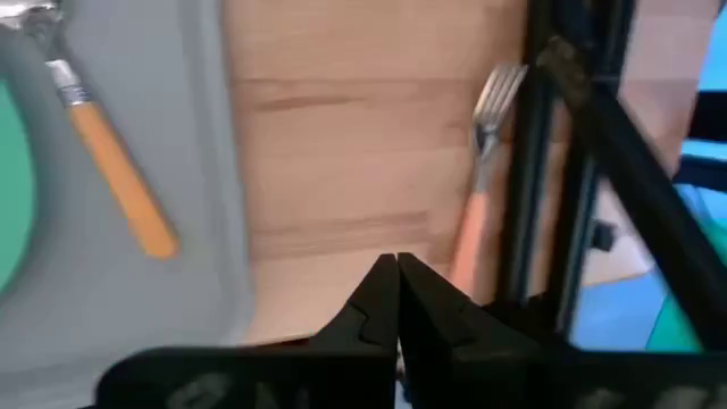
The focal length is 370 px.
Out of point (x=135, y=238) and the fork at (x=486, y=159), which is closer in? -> Point (x=135, y=238), I think.
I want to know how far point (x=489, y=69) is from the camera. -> Point (x=489, y=69) sits about 27.4 centimeters away.
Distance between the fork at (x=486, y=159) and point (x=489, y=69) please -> 6.8 centimeters
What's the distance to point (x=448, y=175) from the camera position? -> Its depth is about 29.0 centimeters.
